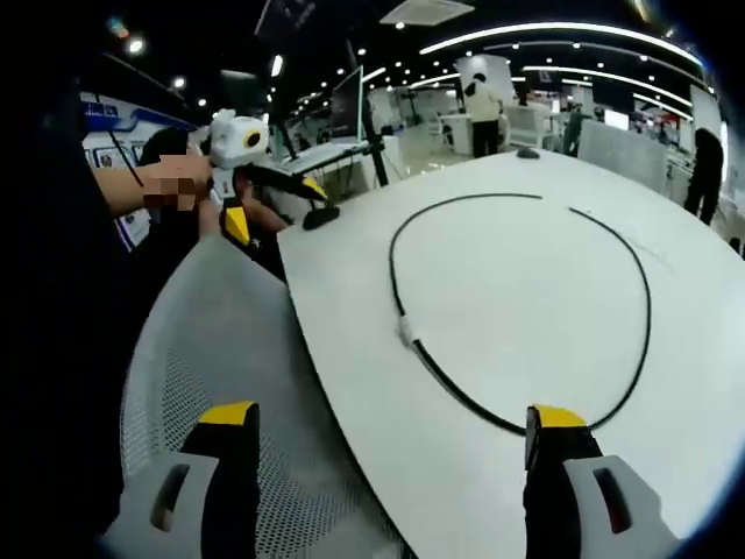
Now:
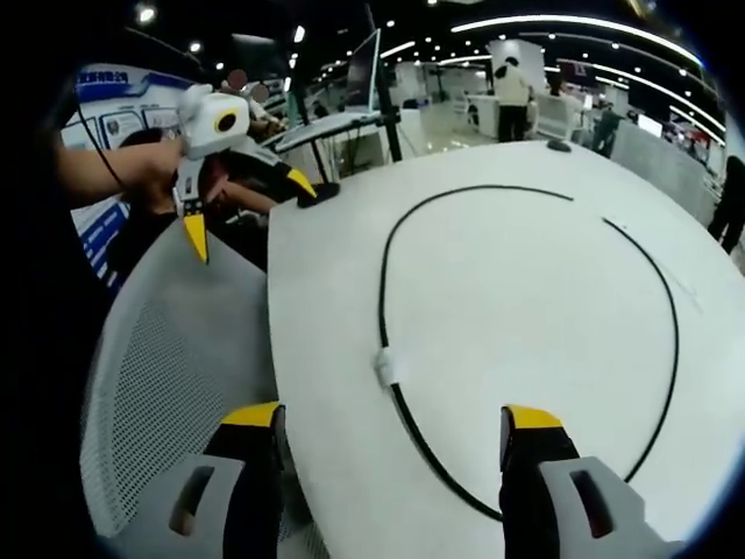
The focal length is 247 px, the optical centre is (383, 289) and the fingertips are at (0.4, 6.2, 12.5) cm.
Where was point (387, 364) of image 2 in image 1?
[407, 325]
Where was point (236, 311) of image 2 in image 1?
[265, 320]
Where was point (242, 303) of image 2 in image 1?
[269, 313]
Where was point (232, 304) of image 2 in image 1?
[260, 315]
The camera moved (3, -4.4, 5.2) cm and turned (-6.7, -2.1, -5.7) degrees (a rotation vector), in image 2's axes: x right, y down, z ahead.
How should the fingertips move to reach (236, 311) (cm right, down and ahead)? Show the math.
In image 1: (265, 320)
Lens distortion: too large to triangulate
Depth ≈ 27.0 cm
Right of the camera ≈ -18.4 cm
Down from the camera ≈ 2.8 cm
Offset = (right, down, depth) − fingertips = (-18.4, 2.8, 27.0) − (0.4, 6.2, 12.5) = (-18.8, -3.4, 14.5) cm
Between the fingers? no
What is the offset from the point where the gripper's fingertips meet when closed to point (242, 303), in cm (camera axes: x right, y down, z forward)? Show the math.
In image 1: (269, 313)
Lens distortion: too large to triangulate
Depth ≈ 28.6 cm
Right of the camera ≈ -18.5 cm
Down from the camera ≈ 1.9 cm
Offset = (right, down, depth) − fingertips = (-18.5, 1.9, 28.6) − (0.4, 6.2, 12.5) = (-18.9, -4.3, 16.1) cm
Between the fingers? no
